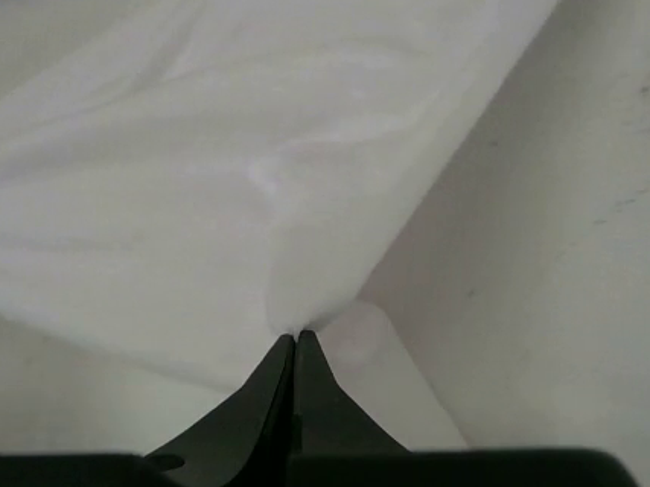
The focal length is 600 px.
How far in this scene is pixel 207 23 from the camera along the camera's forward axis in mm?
328

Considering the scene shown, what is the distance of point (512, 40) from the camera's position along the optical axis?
0.808ft

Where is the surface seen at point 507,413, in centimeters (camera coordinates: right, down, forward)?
(7.2, 6.7, 23.3)

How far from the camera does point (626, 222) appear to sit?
21.4 cm

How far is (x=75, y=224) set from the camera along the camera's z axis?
0.878 feet

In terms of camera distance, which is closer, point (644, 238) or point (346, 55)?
point (644, 238)

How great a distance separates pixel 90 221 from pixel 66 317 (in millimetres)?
44

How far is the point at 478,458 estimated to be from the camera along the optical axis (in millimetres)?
33

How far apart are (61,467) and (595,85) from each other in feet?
0.779

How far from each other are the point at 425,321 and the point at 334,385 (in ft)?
0.529

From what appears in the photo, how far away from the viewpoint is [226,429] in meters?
0.086

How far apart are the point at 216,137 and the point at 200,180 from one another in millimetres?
21

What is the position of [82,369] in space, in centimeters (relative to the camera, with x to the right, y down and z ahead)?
(-18.3, 9.5, 44.5)

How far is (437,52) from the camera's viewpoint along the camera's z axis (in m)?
0.257

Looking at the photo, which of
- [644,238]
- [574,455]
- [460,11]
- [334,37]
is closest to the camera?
[574,455]

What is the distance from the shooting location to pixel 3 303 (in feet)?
0.861

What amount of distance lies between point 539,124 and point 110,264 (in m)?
0.190

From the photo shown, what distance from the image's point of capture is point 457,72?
0.252 metres

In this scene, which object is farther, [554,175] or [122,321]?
[122,321]

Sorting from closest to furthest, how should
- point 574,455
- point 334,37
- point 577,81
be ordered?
point 574,455, point 577,81, point 334,37

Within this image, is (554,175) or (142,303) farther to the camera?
(142,303)

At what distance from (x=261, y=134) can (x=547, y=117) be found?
11.8 centimetres

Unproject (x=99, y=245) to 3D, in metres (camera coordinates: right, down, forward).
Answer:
(-0.101, 0.001, 0.266)
